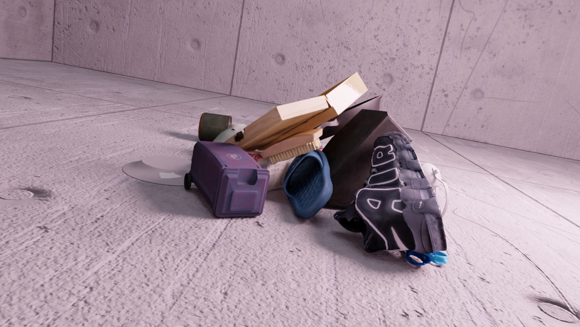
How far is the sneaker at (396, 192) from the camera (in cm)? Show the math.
Opposite edges: (389, 132), (389, 250)
True size across the view ~ 18.8 cm
Apparent size = 250 - 132 = 118 px
Focal length ~ 420 px
Distance from the camera = focal length * true size / apparent size = 420 * 18.8 / 118 = 66.9 cm
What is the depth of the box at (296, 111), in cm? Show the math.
Opposite edges: (225, 142), (364, 84)
True size across the view ~ 30.3 cm
Apparent size = sqrt((364 - 225)**2 + (142 - 84)**2) = 151 px
Distance from the camera = focal length * true size / apparent size = 420 * 30.3 / 151 = 84.3 cm
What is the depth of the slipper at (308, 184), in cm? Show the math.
Opposite edges: (308, 152), (308, 218)
True size across the view ~ 12.0 cm
Apparent size = 218 - 152 = 66 px
Distance from the camera = focal length * true size / apparent size = 420 * 12.0 / 66 = 76.4 cm
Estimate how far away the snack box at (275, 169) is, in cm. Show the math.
Opposite edges: (252, 156), (296, 156)
True size across the view ~ 9.5 cm
Apparent size = 296 - 252 = 44 px
Distance from the camera = focal length * true size / apparent size = 420 * 9.5 / 44 = 90.7 cm
